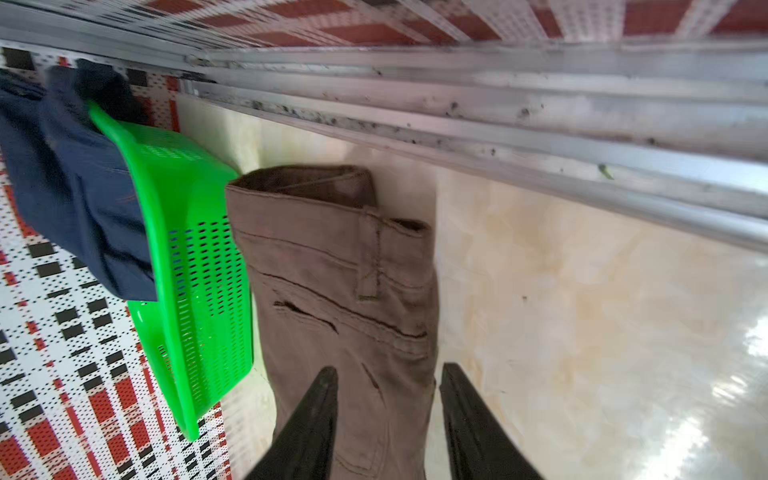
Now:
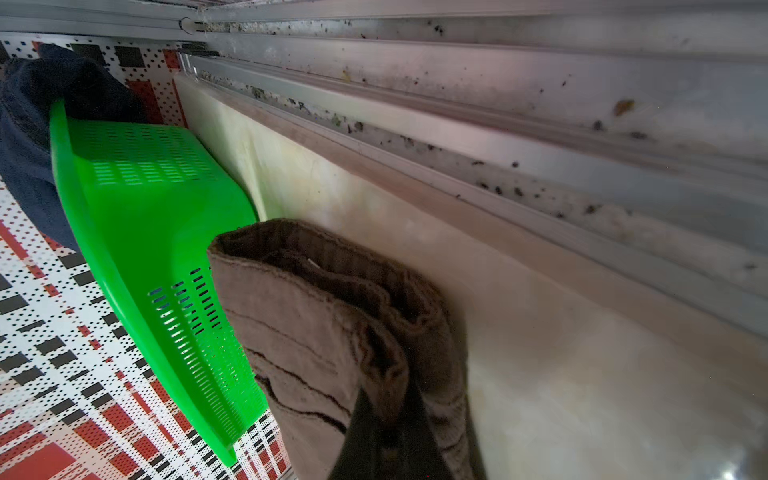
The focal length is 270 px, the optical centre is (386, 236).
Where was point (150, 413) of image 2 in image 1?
[82, 437]
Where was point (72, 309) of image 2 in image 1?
[24, 303]
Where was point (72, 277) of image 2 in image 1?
[35, 267]
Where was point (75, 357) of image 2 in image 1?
[13, 358]
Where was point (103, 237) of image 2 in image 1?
[147, 182]
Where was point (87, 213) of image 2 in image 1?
[140, 163]
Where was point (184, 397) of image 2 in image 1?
[174, 338]
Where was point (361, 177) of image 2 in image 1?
[338, 138]
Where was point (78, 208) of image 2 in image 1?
[135, 159]
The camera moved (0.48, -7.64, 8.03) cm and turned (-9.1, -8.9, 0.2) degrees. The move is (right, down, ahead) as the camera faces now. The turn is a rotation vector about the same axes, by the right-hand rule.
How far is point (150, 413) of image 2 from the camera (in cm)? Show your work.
Same point in image 1: (82, 437)
Lens distortion: small, but non-square pixels can throw off triangulation
Depth ≈ 53.5 cm
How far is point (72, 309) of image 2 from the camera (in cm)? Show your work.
Same point in image 1: (24, 303)
Lens distortion: small
With the camera's turn undone = (24, 303) rotated by (9.1, 8.9, -0.2) degrees = (128, 253)
Disparity in x = 128 - 72 = 56 px
Pixels from centre = 128 - 386 = -258 px
Depth = (focal length * move right - pixels from centre * move ahead) / disparity = (270 * 0.48 - (-258) * 8.03) / 56 = (129.6 - (-2071.74)) / 56 = 2201.34 / 56 = 39.3 cm
